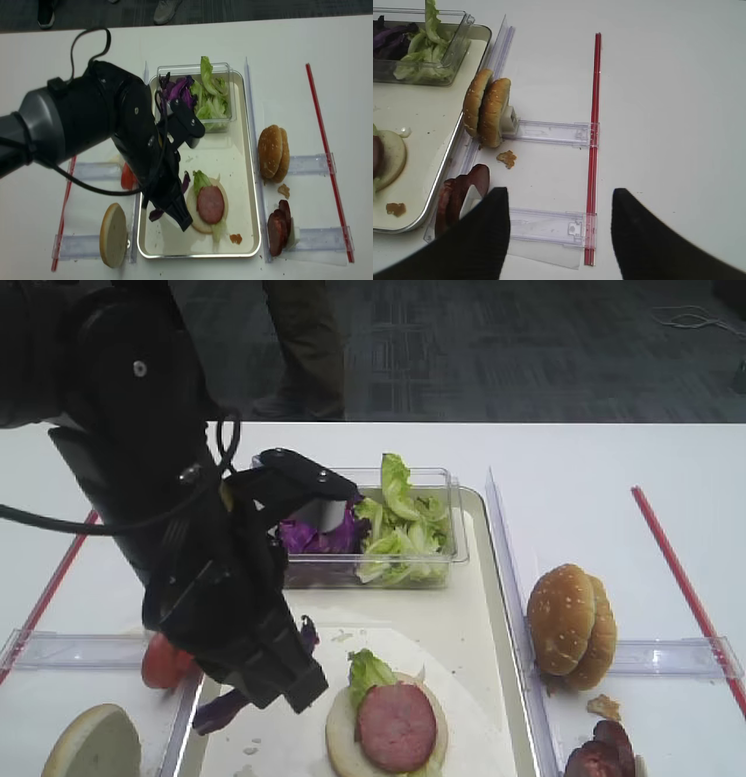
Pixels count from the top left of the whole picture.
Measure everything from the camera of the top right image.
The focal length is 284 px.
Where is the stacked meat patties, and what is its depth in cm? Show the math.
Position in the image: (460, 196)
Edge pixels: (436, 216), (487, 166)
Size in pixels = √((487 − 436)² + (216 − 166)²) = 71 px
True size ≈ 7.6 cm
Distance from the camera = focal length × true size / size in pixels = 284 × 7.6 / 71 = 30.4 cm
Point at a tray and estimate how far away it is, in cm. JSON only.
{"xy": [431, 116], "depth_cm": 40.7}
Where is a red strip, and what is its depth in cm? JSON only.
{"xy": [594, 145], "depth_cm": 37.5}
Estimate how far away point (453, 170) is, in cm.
35.7
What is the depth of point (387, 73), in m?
0.429
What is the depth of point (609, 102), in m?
0.418
